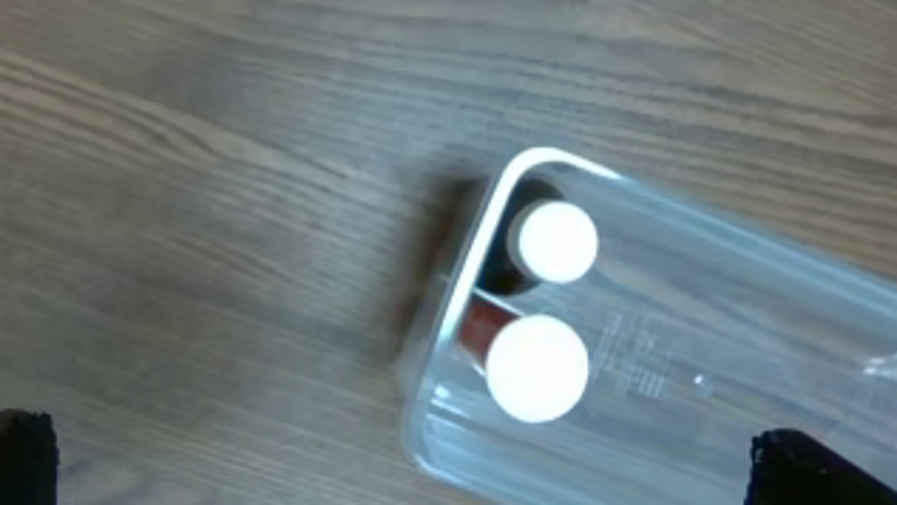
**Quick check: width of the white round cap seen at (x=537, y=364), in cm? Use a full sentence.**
The span of the white round cap seen at (x=537, y=364) from edge to edge is 3.4 cm.

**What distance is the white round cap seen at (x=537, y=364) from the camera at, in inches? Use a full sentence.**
The depth of the white round cap seen at (x=537, y=364) is 11.9 in.

